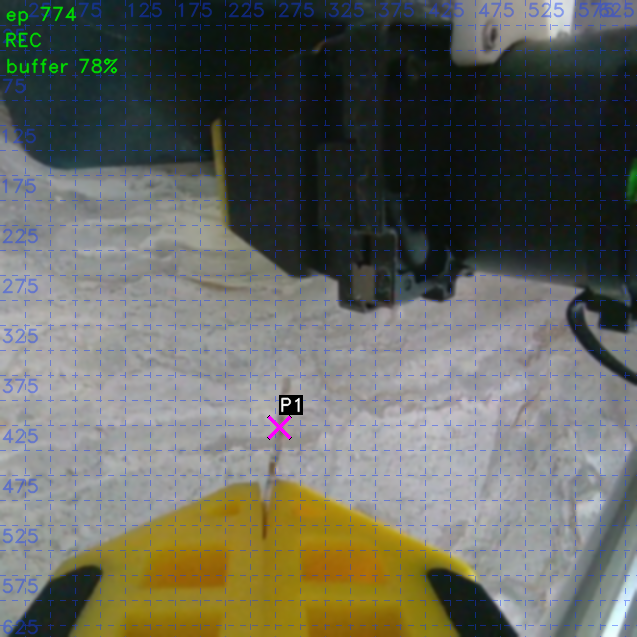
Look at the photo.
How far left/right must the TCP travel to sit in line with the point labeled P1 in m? 0.008 m right
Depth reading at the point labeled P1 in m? 0.176 m
